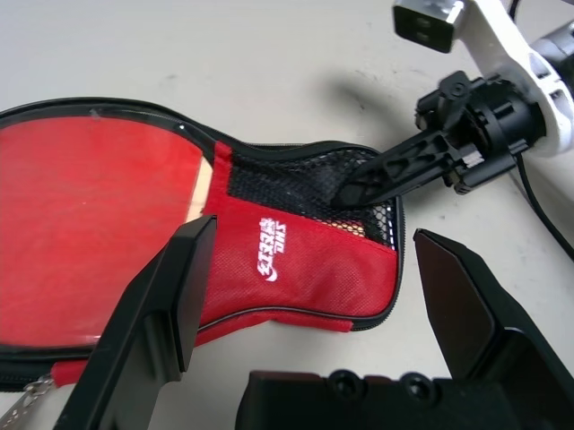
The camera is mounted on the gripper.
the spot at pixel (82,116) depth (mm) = 235
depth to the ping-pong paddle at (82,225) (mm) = 199
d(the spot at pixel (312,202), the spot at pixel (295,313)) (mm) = 74
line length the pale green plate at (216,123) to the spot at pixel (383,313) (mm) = Can't see any pale green plate.
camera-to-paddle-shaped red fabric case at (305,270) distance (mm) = 207
